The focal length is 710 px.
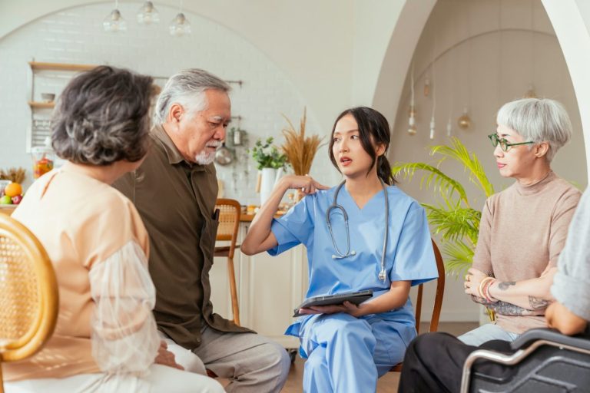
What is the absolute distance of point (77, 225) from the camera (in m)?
1.30

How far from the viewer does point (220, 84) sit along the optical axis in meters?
2.17

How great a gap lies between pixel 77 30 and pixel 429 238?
4746 mm

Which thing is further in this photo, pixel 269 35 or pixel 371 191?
pixel 269 35

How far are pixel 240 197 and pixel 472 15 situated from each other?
2647 millimetres

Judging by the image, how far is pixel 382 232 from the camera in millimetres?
2271

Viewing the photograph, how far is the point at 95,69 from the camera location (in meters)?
1.40

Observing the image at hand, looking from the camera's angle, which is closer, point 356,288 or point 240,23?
point 356,288

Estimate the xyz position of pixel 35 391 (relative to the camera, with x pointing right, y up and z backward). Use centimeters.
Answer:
(-49, -37, -134)

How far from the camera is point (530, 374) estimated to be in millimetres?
1505

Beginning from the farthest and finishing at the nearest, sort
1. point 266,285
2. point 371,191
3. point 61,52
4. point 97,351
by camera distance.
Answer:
1. point 61,52
2. point 266,285
3. point 371,191
4. point 97,351

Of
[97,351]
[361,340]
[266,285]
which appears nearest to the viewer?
[97,351]

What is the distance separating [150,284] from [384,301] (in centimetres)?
98

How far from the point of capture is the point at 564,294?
137cm

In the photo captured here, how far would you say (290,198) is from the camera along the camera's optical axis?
15.3 feet

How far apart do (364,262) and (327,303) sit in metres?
0.33

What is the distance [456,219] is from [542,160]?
128cm

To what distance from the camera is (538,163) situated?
205cm

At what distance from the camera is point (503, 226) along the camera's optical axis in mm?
2113

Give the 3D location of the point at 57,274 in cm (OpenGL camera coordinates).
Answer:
(-44, -14, -131)

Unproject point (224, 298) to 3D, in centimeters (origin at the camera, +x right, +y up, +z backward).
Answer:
(-41, -59, -413)

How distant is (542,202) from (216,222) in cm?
99

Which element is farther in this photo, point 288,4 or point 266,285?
point 288,4
